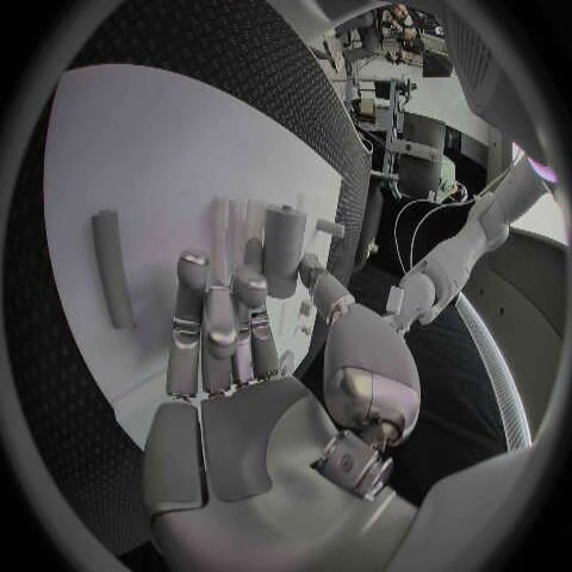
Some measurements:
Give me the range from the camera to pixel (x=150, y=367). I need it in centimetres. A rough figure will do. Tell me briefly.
Seen from the camera, pixel (x=150, y=367) lies at a depth of 9 centimetres.
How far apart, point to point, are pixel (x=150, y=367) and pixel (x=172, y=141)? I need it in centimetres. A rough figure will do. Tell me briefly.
The real-world distance between pixel (x=150, y=367) and pixel (x=172, y=141) is approximately 13 centimetres.
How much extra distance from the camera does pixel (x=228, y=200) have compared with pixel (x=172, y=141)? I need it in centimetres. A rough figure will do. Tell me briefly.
The depth of pixel (x=228, y=200) exceeds that of pixel (x=172, y=141) by 5 centimetres.
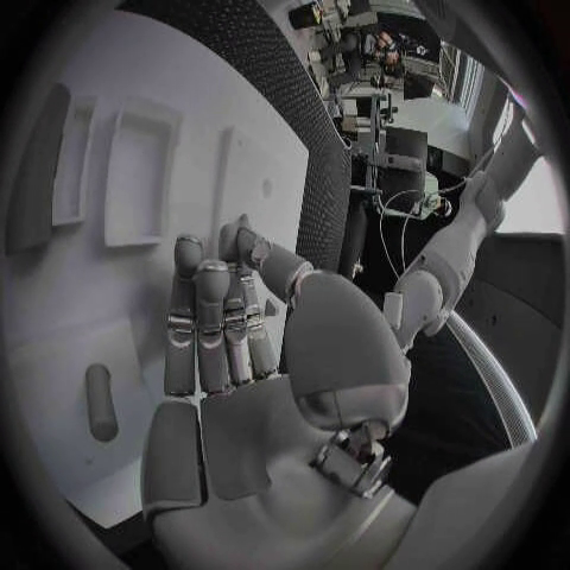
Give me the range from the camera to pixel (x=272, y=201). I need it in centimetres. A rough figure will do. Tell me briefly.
Seen from the camera, pixel (x=272, y=201) lies at a depth of 18 centimetres.
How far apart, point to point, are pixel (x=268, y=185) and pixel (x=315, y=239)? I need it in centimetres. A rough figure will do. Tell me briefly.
The real-world distance between pixel (x=268, y=185) and pixel (x=315, y=239) is approximately 19 centimetres.
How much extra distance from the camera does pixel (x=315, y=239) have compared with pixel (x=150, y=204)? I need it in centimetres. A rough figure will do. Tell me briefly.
The depth of pixel (x=315, y=239) exceeds that of pixel (x=150, y=204) by 26 centimetres.
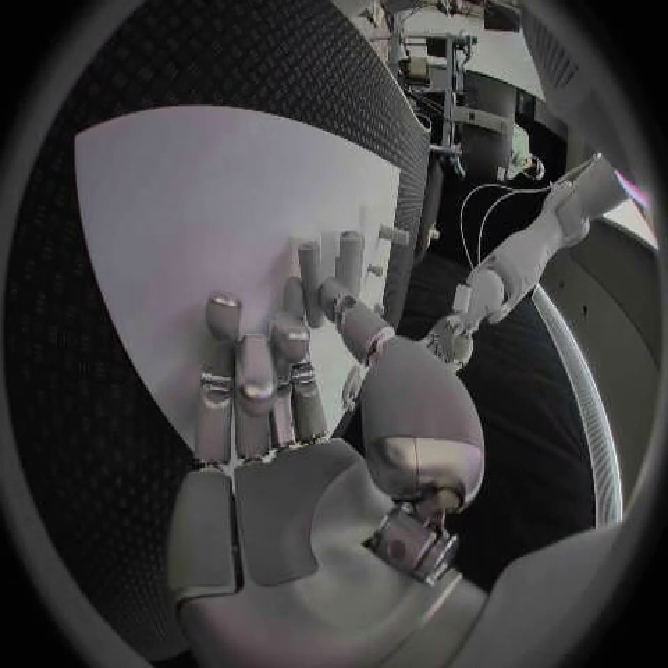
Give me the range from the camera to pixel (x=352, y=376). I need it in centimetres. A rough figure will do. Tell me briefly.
Seen from the camera, pixel (x=352, y=376) lies at a depth of 34 centimetres.
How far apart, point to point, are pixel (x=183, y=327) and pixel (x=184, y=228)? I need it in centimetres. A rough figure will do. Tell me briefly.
The real-world distance between pixel (x=183, y=327) and pixel (x=184, y=228) is approximately 4 centimetres.
